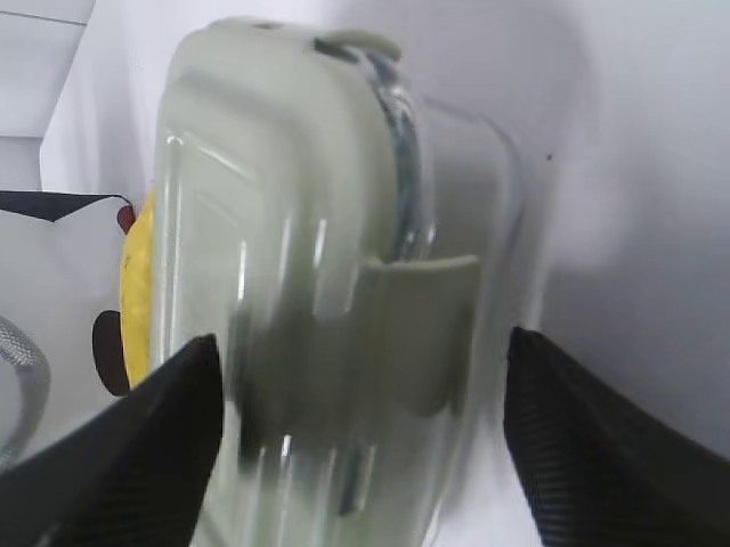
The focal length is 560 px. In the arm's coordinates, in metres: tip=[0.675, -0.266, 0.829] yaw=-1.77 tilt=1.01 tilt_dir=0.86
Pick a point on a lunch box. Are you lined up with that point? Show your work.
Lunch box: at (321, 284)
Where the gripper would land, going straight down: (362, 370)
Offset right in the picture ≈ 0.010 m, ignoring height (the point only appears left of the landing spot because of the viewpoint)
Offset up in the picture ≈ 0.020 m
Picture right, in the arm's axes = (cos(yaw), sin(yaw)) = (cos(-1.77), sin(-1.77)) = (-0.198, -0.980)
Picture up, in the arm's axes = (-sin(yaw), cos(yaw)) = (0.980, -0.198)
Move = offset right × picture right + offset up × picture up = 0.010 × (-0.198, -0.980) + 0.020 × (0.980, -0.198) = (0.018, -0.014) m
Target = tip + move = (0.675, -0.266) + (0.018, -0.014) = (0.693, -0.280) m
Length of the move = √(0.018² + (-0.014)²) = 0.023 m
Lined up (within 0.02 m)? 0.023 ≥ 0.02, so no
